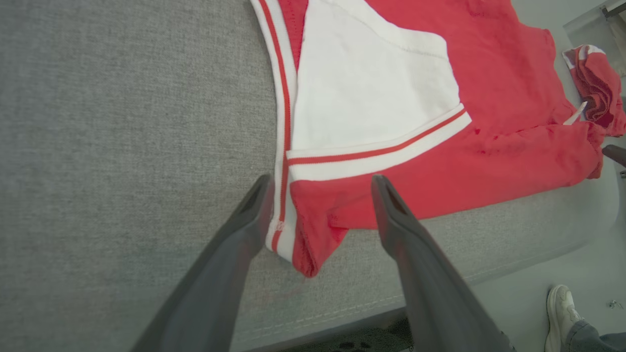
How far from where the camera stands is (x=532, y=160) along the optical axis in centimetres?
24.9

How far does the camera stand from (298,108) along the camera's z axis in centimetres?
14.2

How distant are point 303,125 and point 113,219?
0.342 ft

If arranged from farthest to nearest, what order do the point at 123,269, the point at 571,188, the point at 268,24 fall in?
the point at 571,188
the point at 268,24
the point at 123,269

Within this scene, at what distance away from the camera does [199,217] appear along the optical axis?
12.6cm

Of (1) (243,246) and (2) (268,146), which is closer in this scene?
(1) (243,246)

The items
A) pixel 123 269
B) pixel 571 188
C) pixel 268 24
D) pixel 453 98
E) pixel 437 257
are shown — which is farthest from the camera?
pixel 571 188

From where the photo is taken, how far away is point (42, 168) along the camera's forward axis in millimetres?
101

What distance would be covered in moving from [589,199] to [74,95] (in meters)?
0.576

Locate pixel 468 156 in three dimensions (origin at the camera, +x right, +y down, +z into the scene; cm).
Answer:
(13.4, -1.7, 20.7)

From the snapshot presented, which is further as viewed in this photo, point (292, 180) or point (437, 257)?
point (292, 180)

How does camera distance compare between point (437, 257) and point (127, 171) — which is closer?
point (437, 257)

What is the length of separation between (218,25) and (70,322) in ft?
0.539

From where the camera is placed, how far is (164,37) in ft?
0.410

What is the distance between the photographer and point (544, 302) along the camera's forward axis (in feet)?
2.727

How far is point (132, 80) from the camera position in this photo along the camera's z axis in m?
0.117

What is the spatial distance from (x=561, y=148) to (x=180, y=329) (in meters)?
0.387

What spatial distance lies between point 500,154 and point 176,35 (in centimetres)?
27.6

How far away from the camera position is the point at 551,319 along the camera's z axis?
809 mm

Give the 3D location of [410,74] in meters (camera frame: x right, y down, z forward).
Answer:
(0.074, -0.078, 0.183)

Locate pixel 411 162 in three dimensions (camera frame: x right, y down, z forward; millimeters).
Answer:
(71, -10, 176)

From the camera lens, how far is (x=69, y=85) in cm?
10.7
